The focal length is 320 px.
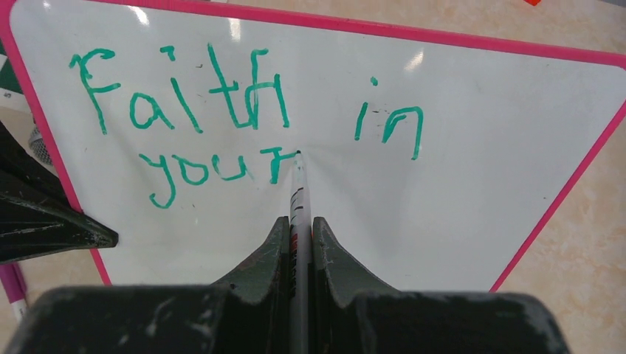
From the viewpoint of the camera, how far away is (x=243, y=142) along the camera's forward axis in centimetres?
19.8

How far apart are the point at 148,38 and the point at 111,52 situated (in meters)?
0.022

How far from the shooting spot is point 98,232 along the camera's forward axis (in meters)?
0.229

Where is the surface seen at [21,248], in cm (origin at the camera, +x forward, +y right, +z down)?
(21.4, -19.8, 4.7)

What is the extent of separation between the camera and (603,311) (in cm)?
37.6

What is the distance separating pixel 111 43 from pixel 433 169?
0.657 ft

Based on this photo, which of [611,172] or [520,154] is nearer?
[520,154]

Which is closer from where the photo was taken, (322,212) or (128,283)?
(322,212)

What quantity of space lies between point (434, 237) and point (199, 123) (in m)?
0.189

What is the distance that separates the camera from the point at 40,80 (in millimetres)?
173

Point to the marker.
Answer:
[298, 195]

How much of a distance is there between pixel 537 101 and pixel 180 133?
213mm

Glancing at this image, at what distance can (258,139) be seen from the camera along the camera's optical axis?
197 millimetres

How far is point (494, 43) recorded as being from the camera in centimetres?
16.6

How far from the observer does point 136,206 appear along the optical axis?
225mm

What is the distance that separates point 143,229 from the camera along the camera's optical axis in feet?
0.781

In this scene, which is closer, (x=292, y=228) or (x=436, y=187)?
(x=292, y=228)

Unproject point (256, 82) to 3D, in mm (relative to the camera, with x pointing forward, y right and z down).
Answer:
(177, -32, -54)
